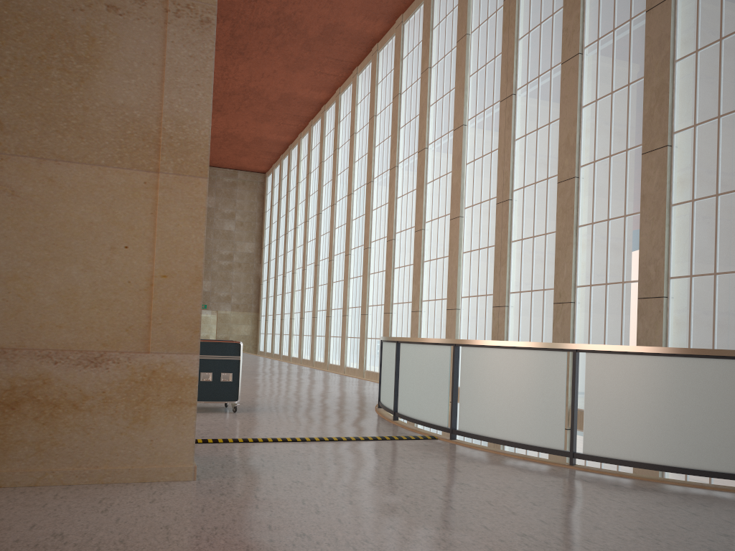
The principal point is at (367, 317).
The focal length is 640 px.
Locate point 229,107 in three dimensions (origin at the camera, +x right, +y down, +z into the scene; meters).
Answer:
(-9.60, -14.59, 44.14)

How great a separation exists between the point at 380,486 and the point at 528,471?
2.41m

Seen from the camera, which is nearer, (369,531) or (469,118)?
(369,531)

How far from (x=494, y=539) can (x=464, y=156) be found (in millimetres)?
20301

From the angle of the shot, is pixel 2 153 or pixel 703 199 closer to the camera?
pixel 2 153

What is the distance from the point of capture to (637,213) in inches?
613

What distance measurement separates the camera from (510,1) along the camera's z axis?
21334 millimetres

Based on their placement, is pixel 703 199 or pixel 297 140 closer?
pixel 703 199

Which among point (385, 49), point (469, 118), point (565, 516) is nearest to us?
point (565, 516)

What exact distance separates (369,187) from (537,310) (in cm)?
1659

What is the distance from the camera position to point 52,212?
6.91m

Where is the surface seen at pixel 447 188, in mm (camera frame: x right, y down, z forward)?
(3196, -5146, 25365)

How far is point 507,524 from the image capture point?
6066 millimetres

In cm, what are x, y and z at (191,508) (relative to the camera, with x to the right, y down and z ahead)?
(-171, 186, 618)

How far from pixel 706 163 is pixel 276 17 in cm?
2410

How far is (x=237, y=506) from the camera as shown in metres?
6.32

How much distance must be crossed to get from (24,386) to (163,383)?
1406mm

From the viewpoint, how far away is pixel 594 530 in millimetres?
5997

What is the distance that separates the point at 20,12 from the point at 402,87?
2532 cm

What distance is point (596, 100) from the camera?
677 inches

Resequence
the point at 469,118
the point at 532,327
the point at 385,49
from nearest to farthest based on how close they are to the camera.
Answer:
the point at 532,327
the point at 469,118
the point at 385,49

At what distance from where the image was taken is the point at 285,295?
51.7 m

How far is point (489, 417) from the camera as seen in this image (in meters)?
10.3
